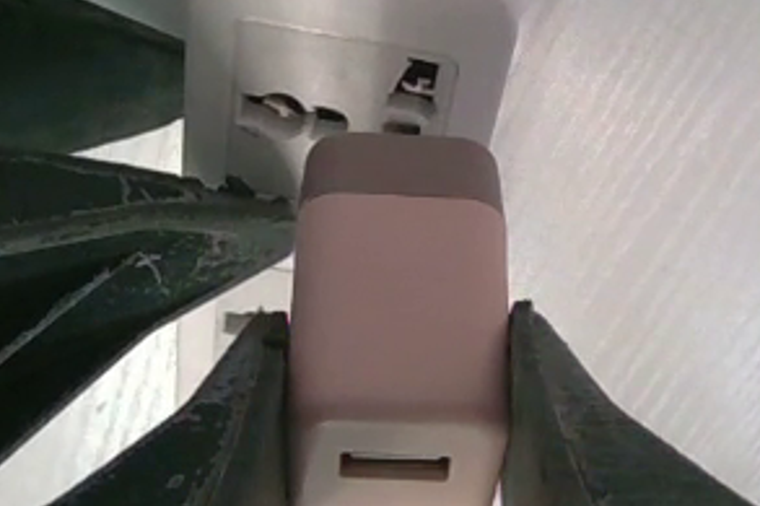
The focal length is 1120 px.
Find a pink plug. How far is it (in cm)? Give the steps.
Pixel: (400, 291)
Edges: (291, 354), (504, 354)
Apparent span = 504 - 291 = 213 px
Actual span ≈ 2.4 cm
Distance = focal length × actual span / apparent span = 1120 × 2.4 / 213 = 12.6 cm
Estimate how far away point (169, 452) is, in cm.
9.5
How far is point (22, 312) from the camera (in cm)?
15.3
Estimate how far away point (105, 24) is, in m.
0.17
